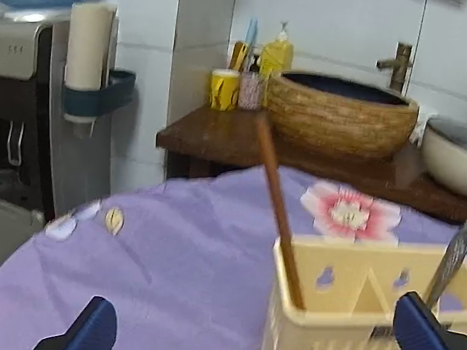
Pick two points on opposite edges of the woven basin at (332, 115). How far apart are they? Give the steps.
Physical span ≈ 34.0 cm
Edge pixels: (267, 99), (409, 135)
Apparent span = √((409 − 267)² + (135 − 99)²) = 146 px
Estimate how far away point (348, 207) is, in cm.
58.2
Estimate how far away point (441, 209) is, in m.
0.731
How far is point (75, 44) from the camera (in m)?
0.608
